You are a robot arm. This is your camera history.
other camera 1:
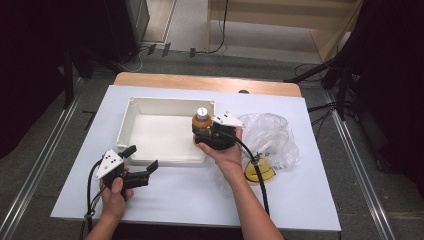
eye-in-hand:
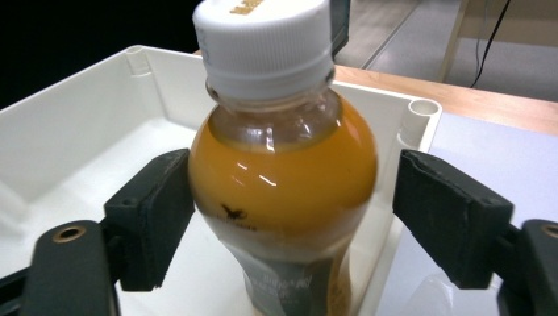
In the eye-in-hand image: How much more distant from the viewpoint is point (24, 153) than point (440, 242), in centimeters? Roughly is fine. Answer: 16cm
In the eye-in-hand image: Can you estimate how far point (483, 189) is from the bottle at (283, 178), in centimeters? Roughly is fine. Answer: 5cm
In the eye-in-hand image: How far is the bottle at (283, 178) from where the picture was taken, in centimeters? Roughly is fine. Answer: 6cm
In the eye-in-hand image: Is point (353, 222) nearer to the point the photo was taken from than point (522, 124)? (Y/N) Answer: Y
